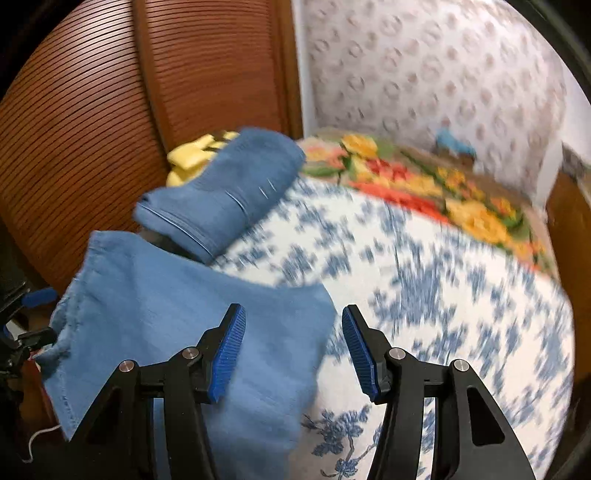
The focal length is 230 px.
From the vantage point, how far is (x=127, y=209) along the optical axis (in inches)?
26.29

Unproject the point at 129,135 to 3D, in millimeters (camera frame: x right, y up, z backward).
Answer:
(-534, 400, -557)

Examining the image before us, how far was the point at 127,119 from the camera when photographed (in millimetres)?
524

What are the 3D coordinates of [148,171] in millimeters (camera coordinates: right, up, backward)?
(-507, 304, -681)

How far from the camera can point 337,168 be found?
0.955 meters

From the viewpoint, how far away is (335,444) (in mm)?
153

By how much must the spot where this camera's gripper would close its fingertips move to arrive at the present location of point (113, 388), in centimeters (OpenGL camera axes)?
(-6.2, -0.8, 7.6)

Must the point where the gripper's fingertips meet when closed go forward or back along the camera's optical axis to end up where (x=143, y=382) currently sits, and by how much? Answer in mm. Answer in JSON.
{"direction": "back", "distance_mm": 67}

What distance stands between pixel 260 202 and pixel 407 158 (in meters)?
1.026

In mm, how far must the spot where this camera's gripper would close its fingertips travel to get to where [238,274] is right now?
184

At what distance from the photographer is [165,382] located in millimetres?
61

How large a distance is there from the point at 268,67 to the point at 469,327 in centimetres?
128.3

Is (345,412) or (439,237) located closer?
(345,412)

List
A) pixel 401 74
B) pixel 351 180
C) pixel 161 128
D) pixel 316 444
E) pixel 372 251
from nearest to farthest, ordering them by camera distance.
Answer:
pixel 316 444, pixel 372 251, pixel 161 128, pixel 351 180, pixel 401 74

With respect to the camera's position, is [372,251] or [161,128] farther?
[161,128]

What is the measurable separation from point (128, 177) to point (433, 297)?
34.62 inches

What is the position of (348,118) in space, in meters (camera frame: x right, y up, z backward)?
(0.515, 1.248, -1.815)

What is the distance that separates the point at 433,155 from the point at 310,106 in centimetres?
136.2

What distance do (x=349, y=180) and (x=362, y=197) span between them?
55.2 cm

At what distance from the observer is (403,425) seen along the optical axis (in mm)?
48

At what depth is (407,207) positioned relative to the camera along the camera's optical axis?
0.758 metres

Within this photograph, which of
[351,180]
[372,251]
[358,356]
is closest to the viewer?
[358,356]

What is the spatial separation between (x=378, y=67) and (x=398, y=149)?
94.7 centimetres

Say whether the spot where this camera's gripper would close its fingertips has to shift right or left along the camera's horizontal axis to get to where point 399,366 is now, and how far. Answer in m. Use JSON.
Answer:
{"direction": "right", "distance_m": 0.038}

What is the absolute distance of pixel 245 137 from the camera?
0.446m

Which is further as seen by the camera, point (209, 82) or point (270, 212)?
point (209, 82)

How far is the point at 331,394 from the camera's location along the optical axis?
0.611ft
